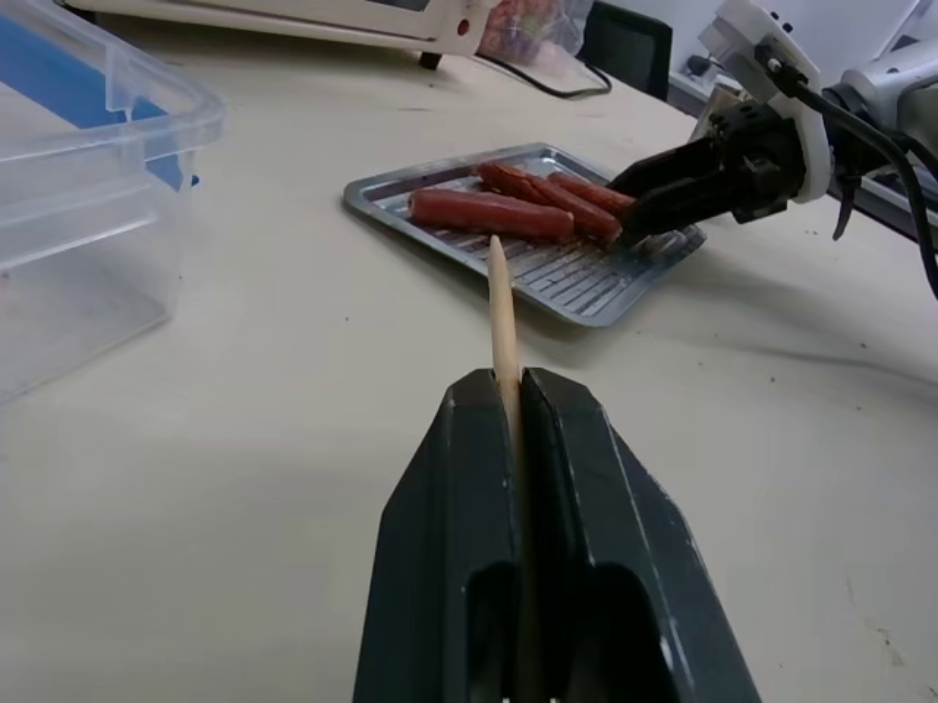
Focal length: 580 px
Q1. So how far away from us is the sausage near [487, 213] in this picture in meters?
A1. About 0.296 m from the camera.

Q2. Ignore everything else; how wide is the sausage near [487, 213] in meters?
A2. About 0.021 m.

